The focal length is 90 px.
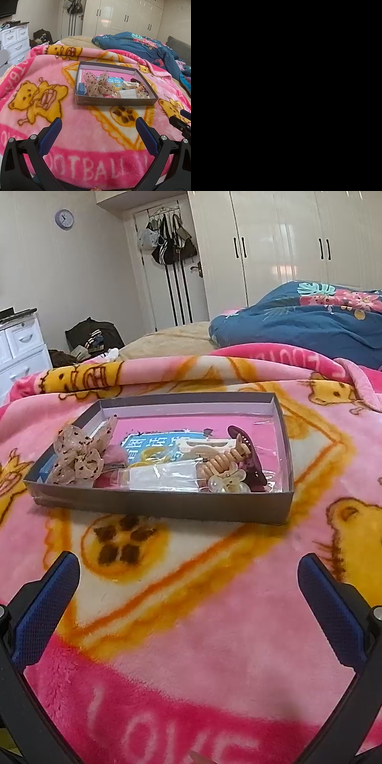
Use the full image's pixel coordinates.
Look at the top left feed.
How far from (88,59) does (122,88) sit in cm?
28.6

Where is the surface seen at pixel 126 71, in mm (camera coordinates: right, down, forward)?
(165, -125, 450)

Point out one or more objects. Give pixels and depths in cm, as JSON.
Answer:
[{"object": "fuzzy pink blanket", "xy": [84, 136], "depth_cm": 19.2}, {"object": "gauzy spotted bow", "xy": [98, 86], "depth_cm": 26.6}]

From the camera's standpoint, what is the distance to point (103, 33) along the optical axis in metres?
2.176

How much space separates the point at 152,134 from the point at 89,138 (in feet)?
0.494

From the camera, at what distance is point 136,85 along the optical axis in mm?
339

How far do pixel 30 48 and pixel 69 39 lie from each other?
2.439 feet

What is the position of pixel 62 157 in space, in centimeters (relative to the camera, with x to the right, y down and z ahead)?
(-6.7, 12.7, 14.3)

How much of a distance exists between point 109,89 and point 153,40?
1267mm

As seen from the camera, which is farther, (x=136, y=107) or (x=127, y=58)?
(x=127, y=58)

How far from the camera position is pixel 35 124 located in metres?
0.189

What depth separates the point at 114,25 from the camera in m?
1.973

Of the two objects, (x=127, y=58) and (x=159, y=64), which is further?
(x=159, y=64)

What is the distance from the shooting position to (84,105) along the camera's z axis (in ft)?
0.870

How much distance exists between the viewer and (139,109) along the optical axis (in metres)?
0.281

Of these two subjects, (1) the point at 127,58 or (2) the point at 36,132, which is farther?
(1) the point at 127,58

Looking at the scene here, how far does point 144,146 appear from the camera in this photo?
18.5 cm

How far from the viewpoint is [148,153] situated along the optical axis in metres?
0.172
